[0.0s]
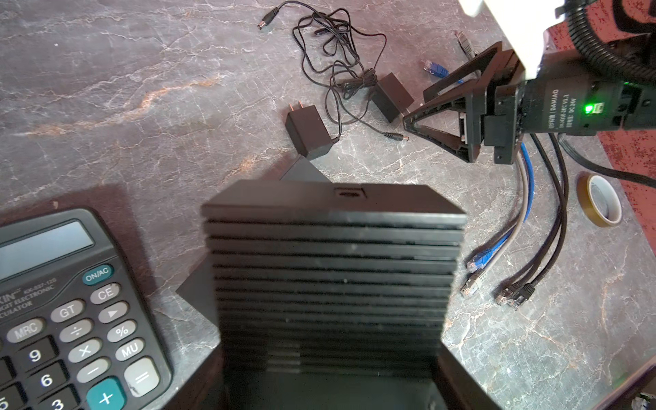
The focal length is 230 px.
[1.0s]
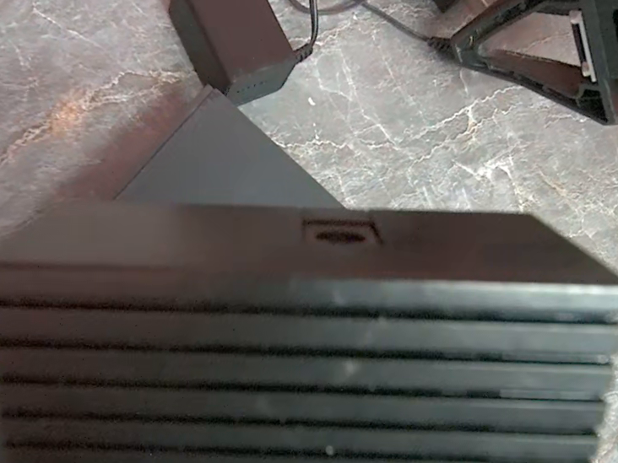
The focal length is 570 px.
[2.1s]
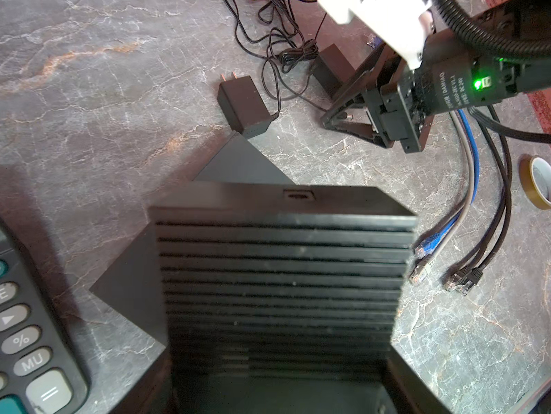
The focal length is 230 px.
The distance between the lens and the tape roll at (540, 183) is 426mm.
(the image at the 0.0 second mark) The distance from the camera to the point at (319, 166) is 276mm.
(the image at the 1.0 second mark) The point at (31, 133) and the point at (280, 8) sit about 130mm from each other.
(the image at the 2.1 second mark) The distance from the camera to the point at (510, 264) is 353mm.
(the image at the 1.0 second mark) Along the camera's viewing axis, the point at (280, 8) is 282mm out.
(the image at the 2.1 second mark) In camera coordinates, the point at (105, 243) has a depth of 183mm.
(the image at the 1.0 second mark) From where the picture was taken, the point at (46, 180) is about 219mm away.
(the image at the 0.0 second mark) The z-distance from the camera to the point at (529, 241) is 352mm.
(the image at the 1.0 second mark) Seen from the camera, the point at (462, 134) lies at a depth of 302mm.
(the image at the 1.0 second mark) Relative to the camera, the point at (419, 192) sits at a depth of 282mm.
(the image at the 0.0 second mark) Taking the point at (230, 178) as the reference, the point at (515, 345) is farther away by 55mm.
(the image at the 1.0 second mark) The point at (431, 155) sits 291mm from the camera.
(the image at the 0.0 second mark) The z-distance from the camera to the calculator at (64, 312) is 158mm.
